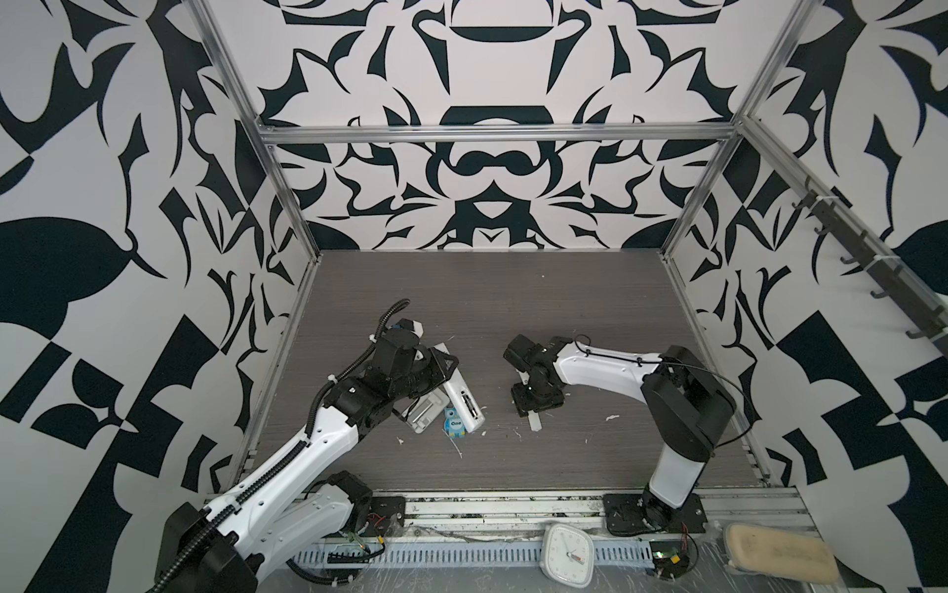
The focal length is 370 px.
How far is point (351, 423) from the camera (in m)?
0.520
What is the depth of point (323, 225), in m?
1.194
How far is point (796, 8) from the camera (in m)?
0.757
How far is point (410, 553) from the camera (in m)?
0.712
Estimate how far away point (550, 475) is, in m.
0.808
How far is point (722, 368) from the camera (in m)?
1.008
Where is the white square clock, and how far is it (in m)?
(568, 555), 0.682 m
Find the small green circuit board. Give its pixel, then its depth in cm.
(671, 559), 71.0 cm
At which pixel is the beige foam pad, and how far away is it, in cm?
(759, 549), 67.8 cm
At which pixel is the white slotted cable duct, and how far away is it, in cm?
(496, 554), 71.5 cm
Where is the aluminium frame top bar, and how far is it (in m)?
(265, 133), 0.936 m
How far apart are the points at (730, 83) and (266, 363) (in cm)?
136.8
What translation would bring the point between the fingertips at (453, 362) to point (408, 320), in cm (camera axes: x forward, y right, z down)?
-4.0, -8.7, -9.0
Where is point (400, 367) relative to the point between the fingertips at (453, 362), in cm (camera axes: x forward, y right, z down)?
-18.7, -7.3, -2.8
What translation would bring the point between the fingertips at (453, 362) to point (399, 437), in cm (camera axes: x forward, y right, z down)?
6.9, -12.8, 18.5
